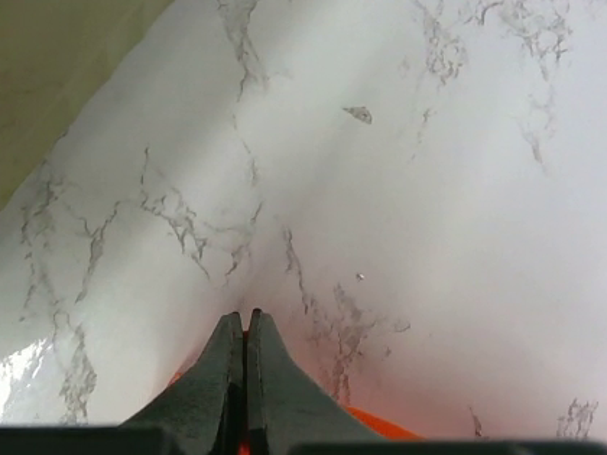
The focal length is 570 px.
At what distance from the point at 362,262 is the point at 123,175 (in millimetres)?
94

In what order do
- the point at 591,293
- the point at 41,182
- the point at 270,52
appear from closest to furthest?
the point at 41,182 → the point at 270,52 → the point at 591,293

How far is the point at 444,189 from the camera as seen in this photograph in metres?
0.229

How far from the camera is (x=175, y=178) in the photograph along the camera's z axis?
0.203 metres

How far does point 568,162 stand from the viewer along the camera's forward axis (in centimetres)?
24.4

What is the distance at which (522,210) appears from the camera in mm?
237

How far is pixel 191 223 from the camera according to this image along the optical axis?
0.203 metres

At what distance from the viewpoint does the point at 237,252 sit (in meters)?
0.206

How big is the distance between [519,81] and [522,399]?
0.128 meters

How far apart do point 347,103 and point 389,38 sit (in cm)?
3.2

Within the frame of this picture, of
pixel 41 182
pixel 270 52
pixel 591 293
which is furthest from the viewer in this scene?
pixel 591 293

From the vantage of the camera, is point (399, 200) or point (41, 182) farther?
point (399, 200)

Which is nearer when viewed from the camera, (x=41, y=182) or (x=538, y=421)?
(x=41, y=182)

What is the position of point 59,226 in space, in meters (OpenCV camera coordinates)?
(-0.085, -0.001, 0.192)

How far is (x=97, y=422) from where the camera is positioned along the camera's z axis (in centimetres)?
18.9

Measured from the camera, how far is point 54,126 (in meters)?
0.191

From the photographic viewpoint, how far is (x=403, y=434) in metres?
0.216

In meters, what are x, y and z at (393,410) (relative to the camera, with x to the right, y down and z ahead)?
(0.034, 0.070, 0.216)

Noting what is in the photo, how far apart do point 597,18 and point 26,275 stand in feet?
0.823

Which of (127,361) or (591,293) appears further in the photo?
(591,293)

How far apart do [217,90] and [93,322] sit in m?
0.095

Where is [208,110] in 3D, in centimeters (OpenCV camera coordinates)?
(-3.5, -4.3, 20.8)

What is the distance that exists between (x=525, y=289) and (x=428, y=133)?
74 millimetres
